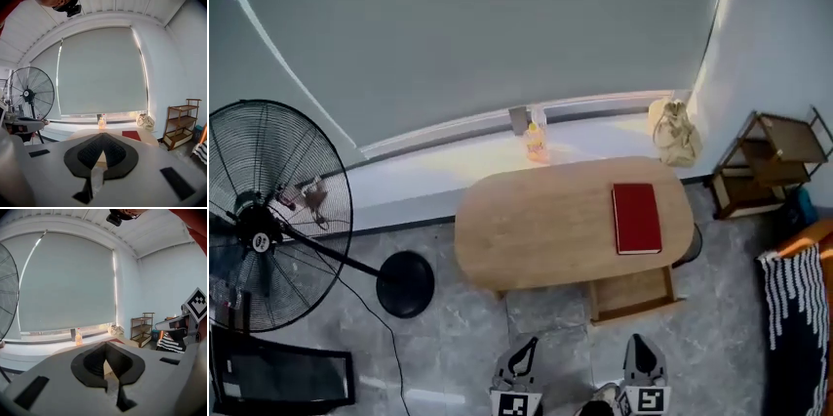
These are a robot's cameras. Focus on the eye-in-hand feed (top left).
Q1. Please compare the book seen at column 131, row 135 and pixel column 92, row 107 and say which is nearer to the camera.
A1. The book seen at column 131, row 135.

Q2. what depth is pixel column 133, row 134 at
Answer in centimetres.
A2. 55.6 cm.

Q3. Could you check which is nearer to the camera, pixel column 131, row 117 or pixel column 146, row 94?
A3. Pixel column 146, row 94.

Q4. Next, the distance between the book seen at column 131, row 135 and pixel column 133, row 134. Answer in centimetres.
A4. 2.7 cm.

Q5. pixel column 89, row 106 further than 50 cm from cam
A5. Yes.

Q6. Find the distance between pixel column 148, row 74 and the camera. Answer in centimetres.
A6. 84.5 cm.

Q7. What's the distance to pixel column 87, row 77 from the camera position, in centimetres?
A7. 100.3 cm.

